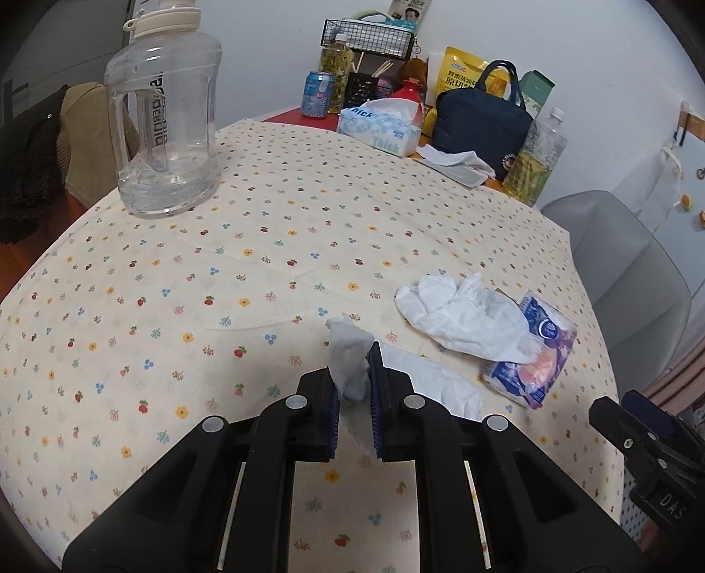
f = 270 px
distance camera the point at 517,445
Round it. 5 cm.
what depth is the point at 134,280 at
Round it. 16 cm.
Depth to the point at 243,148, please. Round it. 35 cm.
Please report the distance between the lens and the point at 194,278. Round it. 18 cm.
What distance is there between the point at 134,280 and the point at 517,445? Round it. 25 cm.
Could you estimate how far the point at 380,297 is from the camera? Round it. 21 cm.
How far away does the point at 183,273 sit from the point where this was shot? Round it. 18 cm.
